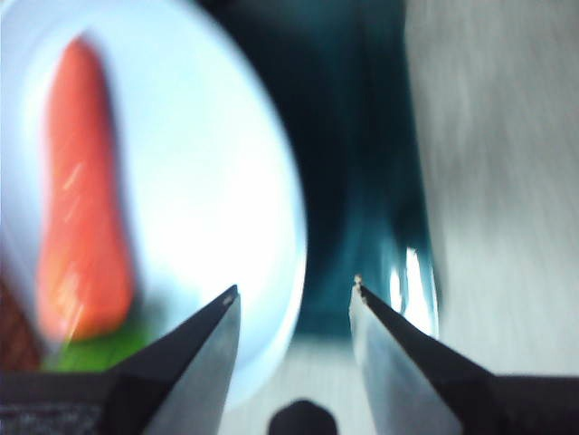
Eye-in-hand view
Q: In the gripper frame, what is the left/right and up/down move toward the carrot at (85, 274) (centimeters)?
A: 9.8 to the left, then 2.1 down
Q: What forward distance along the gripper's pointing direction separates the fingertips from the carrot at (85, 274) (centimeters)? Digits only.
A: 6.3
